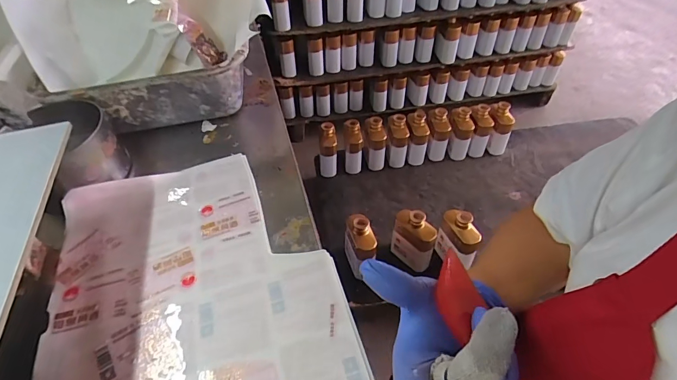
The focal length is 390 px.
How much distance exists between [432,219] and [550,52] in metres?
0.943

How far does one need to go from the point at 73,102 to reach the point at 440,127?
0.968 metres

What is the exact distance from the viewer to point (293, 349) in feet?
1.205

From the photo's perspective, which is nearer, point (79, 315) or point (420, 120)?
point (79, 315)

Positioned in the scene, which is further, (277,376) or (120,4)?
(120,4)

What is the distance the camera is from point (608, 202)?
28.7 centimetres

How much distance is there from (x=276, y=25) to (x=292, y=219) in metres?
0.947

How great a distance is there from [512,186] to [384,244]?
0.454 metres

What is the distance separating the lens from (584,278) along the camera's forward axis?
0.288 meters

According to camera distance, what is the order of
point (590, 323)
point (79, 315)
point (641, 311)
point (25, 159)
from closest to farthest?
point (641, 311)
point (590, 323)
point (79, 315)
point (25, 159)

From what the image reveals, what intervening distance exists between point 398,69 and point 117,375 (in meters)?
1.299

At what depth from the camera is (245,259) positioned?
0.441 m

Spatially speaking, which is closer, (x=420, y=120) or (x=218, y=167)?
(x=218, y=167)

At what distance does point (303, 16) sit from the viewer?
132.3cm

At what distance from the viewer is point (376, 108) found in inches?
59.20

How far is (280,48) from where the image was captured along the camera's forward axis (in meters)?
1.299

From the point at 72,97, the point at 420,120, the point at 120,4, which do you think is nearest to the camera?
the point at 72,97

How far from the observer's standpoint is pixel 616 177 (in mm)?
291

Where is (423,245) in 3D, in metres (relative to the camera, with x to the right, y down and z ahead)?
(0.206, 0.133, 0.932)

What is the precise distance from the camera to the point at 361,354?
35.8 centimetres

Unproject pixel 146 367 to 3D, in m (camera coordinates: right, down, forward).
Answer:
(-0.184, 0.170, 0.368)

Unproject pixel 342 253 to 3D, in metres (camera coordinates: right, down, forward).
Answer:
(0.011, 0.169, 1.019)

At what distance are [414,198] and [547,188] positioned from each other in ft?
2.669
